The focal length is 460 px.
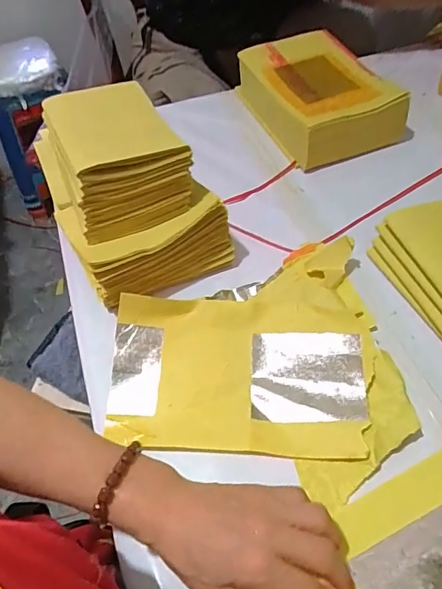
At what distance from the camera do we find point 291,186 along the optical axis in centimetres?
65.4

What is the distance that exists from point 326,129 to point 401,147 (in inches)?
5.84

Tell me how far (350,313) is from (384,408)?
0.359 ft

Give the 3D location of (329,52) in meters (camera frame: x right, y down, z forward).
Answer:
(0.170, -0.380, 0.725)

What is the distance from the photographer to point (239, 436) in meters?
0.433

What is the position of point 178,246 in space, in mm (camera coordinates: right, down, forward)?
(-46, -53, 506)

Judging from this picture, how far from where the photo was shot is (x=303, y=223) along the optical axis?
0.672 metres

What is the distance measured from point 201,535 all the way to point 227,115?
0.653m

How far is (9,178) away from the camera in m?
2.066

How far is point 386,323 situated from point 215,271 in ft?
0.675

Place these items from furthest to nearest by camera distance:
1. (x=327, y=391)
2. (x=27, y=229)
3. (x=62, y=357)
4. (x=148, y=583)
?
(x=27, y=229) → (x=62, y=357) → (x=327, y=391) → (x=148, y=583)

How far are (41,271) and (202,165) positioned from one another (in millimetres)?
1254

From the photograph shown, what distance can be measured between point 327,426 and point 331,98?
1.545 feet

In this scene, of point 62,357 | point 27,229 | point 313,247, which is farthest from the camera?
point 27,229

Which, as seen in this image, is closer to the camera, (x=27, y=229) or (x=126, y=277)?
(x=126, y=277)

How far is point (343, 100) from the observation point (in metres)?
0.654

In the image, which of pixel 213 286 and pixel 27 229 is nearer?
pixel 213 286

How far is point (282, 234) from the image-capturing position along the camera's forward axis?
0.676 meters

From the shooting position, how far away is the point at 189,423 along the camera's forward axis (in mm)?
442

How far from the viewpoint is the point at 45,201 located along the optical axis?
6.450 ft

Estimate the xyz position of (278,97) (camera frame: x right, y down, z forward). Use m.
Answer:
(0.085, -0.292, 0.684)

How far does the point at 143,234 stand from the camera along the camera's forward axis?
1.666 ft

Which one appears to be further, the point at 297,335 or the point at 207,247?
the point at 207,247
